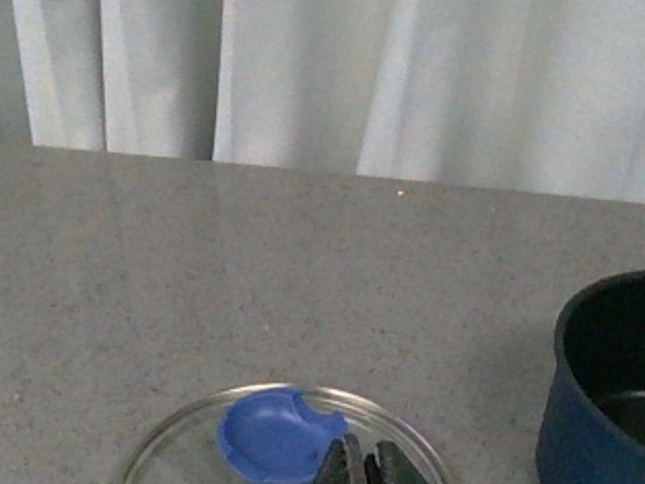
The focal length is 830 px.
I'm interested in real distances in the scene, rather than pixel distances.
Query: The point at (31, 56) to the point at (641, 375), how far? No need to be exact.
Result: about 53cm
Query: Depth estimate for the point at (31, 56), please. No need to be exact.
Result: about 69cm
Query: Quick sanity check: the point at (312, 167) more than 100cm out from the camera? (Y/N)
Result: N
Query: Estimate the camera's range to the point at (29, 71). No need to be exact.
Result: about 70cm
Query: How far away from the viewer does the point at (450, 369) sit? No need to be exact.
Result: about 50cm
